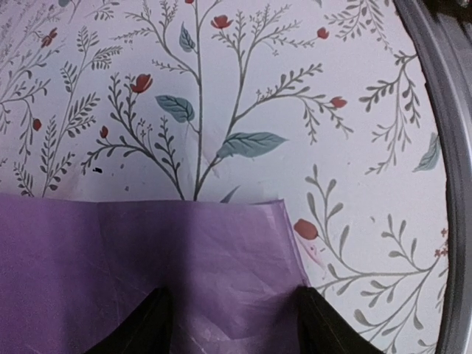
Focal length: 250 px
Prompt: Is the closest approach of the TCP's axis to the paper at pixel (133, 251) within 0.87 inches?
A. Yes
B. No
Response: B

Prompt: how much further does the gripper need to advance to be level with the paper at pixel (133, 251)
Response: 0.6 inches

